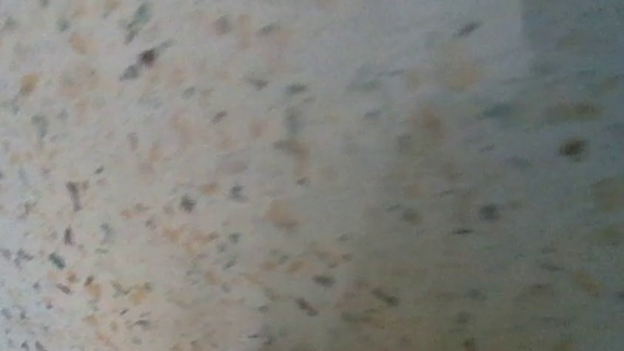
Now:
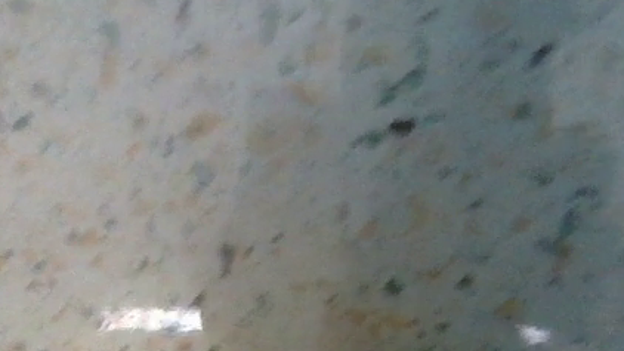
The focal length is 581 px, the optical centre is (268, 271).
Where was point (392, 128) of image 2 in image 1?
[142, 59]
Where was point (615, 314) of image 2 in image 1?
[364, 209]
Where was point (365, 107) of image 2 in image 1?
[119, 46]
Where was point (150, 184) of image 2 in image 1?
[12, 138]
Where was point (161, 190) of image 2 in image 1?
[20, 141]
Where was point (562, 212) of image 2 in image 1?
[285, 113]
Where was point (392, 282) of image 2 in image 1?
[186, 199]
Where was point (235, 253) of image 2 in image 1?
[78, 189]
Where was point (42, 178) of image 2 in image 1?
out of view
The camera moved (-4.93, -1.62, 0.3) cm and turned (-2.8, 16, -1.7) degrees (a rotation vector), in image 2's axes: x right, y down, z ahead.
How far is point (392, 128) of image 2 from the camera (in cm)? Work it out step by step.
Same point in image 1: (142, 59)
Lens distortion: small
Corrected for the turn = (142, 59) rotated by (2.8, -16, 1.7) degrees = (-41, -6)
Shift in x = -41 - 392 = -433 px
Pixels from centre = -41 - 268 = -309 px
Depth = (focal length * move right - pixels from centre * move ahead) / shift = (581 * (-4.93) - (-309) * 0.3) / (-433) = (-2864.33 - (-92.7)) / (-433) = -2771.63 / (-433) = 6.4 cm
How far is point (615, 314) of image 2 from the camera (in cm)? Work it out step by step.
Same point in image 1: (364, 209)
Lens distortion: small
Corrected for the turn = (364, 209) rotated by (2.8, -16, 1.7) degrees = (203, 181)
Shift in x = 203 - 615 = -412 px
Pixels from centre = 203 - 268 = -65 px
Depth = (focal length * move right - pixels from centre * move ahead) / shift = (581 * (-4.93) - (-65) * 0.3) / (-412) = (-2864.33 - (-19.5)) / (-412) = -2844.83 / (-412) = 6.9 cm
